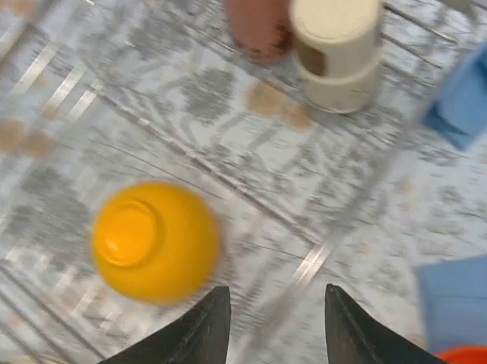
**Quick one: fingertip distance to the dish rack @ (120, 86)? Reply in plain English.**
My estimate: 38.2 centimeters.

**How far is the orange bowl @ (485, 361) from where the fingertips are? Reply in plain English.**
roughly 22.6 centimeters

